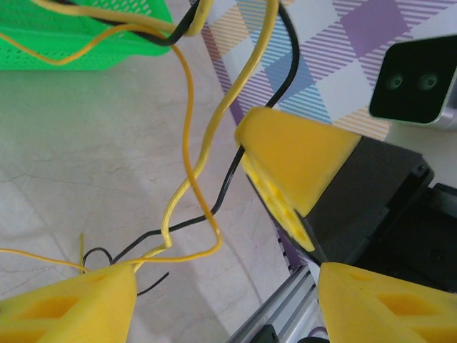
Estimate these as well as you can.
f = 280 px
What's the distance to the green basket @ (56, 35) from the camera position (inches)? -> 8.2 inches
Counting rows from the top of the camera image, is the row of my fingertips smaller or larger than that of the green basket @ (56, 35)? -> larger
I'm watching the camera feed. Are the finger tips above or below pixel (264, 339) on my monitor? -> above
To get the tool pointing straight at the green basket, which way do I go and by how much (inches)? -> left by 5.0 inches / up by 2.9 inches
